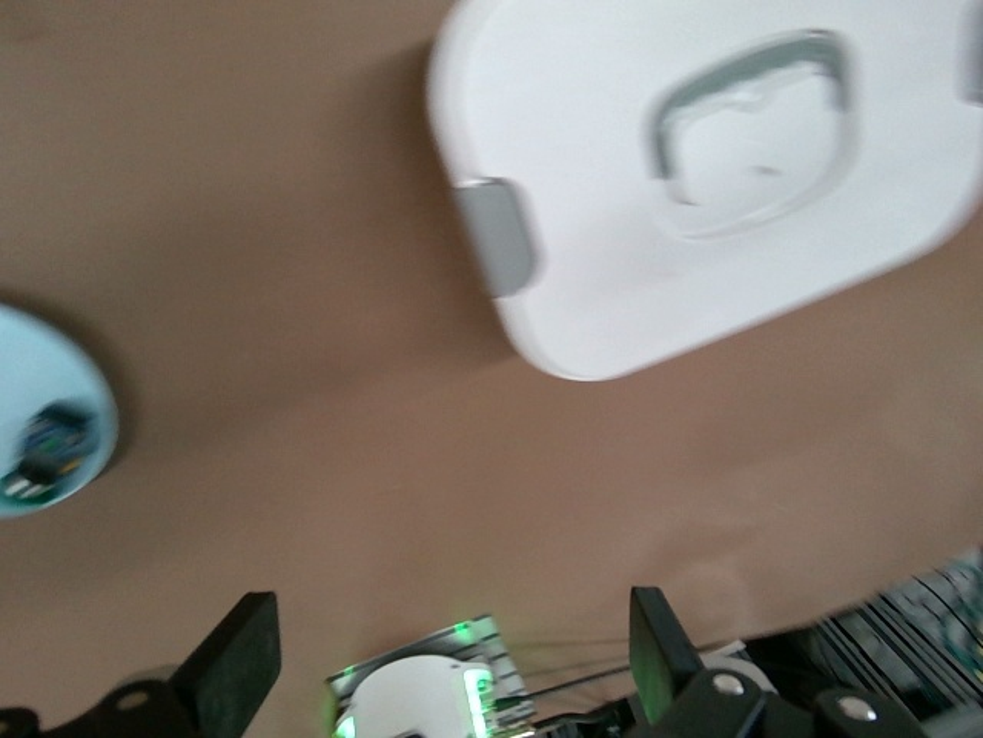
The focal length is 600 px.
- How far are the pincers' tips from the light blue plate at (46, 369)? Round it.
- ~45 centimeters
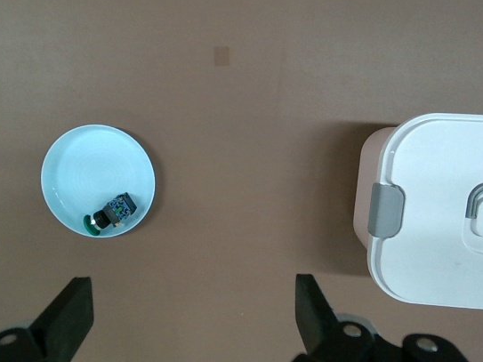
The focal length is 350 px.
- How far are the pincers' tips from the light blue plate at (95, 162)? Round it.
- ~44 centimeters
